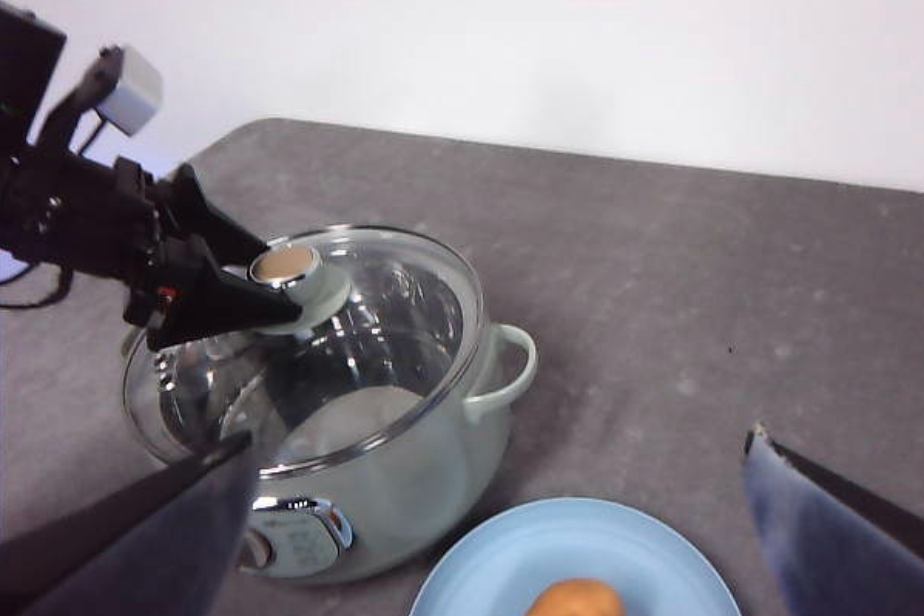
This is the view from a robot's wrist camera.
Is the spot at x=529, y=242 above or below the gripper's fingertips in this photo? above
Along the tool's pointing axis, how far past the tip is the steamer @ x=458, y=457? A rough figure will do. approximately 26 centimeters
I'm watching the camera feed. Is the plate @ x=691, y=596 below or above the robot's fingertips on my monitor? below
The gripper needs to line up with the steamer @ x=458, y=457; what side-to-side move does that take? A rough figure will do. 3 centimeters to the left
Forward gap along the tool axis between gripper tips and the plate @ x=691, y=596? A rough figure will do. approximately 22 centimeters
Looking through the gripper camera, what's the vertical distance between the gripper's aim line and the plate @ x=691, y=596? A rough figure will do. 25 centimeters down
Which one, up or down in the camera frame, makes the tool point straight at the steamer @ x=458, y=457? down
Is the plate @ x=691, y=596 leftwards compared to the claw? no
